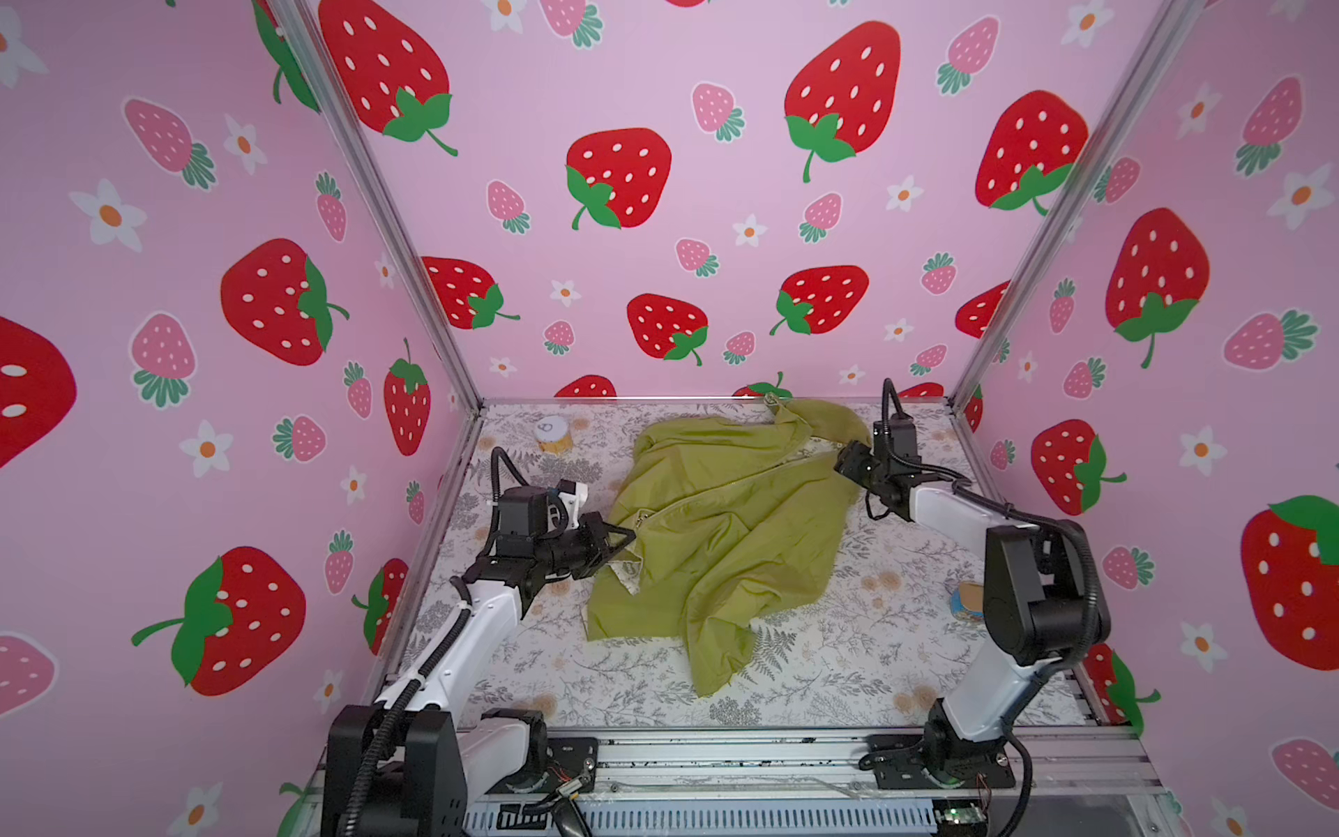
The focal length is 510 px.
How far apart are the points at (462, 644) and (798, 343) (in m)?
0.908
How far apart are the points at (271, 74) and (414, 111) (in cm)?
17.4
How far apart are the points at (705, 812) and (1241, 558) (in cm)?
76.6
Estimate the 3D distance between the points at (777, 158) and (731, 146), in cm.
8.2
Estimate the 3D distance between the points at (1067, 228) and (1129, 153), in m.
0.133
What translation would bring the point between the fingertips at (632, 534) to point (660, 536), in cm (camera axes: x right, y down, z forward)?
4.3, 1.1, 4.6
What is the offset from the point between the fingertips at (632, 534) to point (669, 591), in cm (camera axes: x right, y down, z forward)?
5.8, 11.3, 7.4
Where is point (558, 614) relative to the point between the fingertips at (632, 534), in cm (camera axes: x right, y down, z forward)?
-14.0, 15.6, 8.1
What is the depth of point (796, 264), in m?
1.002
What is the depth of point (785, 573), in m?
0.937
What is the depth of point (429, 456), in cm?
102.9
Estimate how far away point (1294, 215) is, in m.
0.569
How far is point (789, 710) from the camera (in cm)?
80.9
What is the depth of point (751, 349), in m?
1.167
